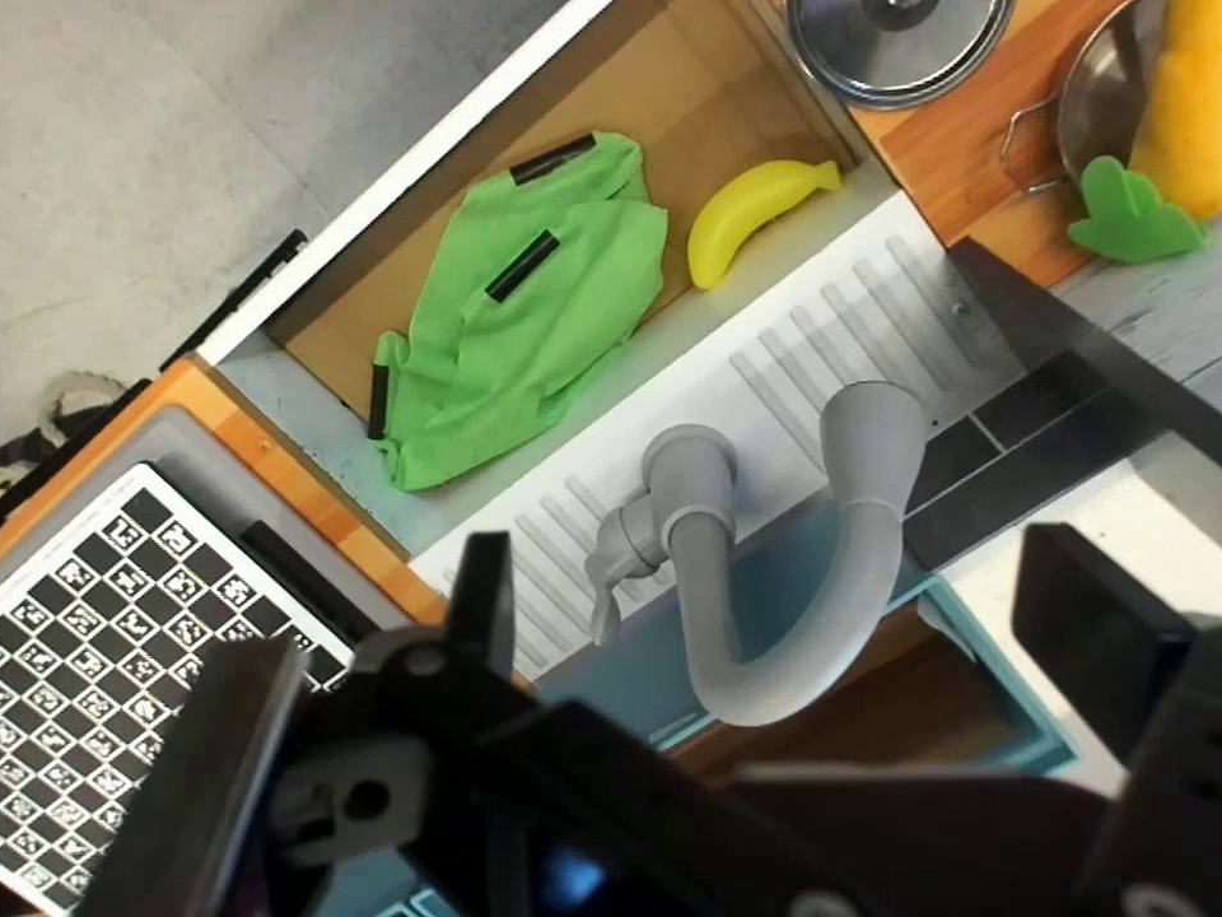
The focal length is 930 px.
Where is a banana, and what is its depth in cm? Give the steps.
Pixel: (779, 182)
Opposite edges: (689, 260), (808, 164)
Apparent size = sqrt((808 - 689)^2 + (260 - 164)^2) = 153 px
Real size ≈ 8.1 cm
Distance = focal length * real size / apparent size = 930 * 8.1 / 153 = 49.2 cm
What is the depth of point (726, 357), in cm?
47.0
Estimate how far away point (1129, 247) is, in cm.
39.6
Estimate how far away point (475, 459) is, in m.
0.55
